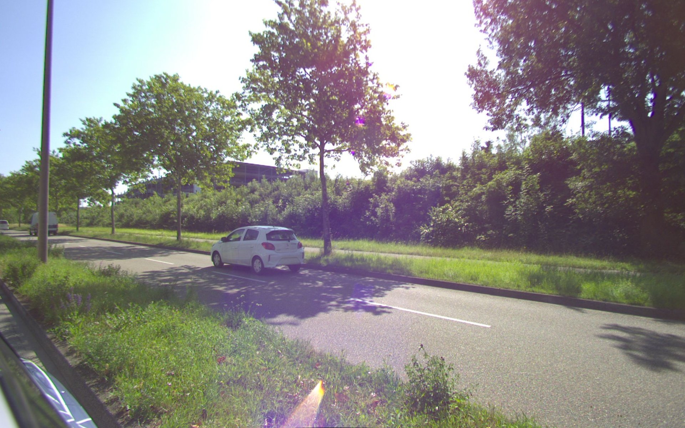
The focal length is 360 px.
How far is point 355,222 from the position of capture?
28.6 meters

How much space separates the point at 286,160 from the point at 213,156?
9.68 meters

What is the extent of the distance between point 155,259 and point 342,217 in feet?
51.6

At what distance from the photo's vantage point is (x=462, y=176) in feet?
93.0

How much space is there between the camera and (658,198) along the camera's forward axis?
15586mm

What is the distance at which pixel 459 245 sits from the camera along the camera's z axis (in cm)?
2155

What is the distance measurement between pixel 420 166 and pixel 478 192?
7.94 meters

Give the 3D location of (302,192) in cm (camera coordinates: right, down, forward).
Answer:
(-352, -208, 3647)

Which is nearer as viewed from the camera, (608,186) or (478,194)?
(608,186)

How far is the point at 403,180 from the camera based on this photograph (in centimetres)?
2820

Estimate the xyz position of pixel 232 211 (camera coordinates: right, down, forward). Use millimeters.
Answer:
(-11962, -170, 40475)

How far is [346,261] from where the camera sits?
1283 centimetres

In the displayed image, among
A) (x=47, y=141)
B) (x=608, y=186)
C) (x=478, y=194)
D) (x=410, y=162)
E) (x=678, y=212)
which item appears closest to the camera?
(x=47, y=141)

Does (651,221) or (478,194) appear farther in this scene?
(478,194)

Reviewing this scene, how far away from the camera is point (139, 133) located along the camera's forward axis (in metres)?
22.2

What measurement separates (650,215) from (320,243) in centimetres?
1538

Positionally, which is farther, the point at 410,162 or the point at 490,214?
the point at 410,162

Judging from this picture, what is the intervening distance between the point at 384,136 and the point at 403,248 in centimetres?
955

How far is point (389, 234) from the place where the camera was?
84.4 feet

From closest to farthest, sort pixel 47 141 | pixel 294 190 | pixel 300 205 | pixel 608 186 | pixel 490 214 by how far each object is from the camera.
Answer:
pixel 47 141 → pixel 608 186 → pixel 490 214 → pixel 300 205 → pixel 294 190

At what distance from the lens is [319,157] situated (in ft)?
59.8

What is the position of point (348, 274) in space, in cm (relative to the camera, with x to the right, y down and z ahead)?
(38, 191, 1144)

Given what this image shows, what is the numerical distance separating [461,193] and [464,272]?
666 inches
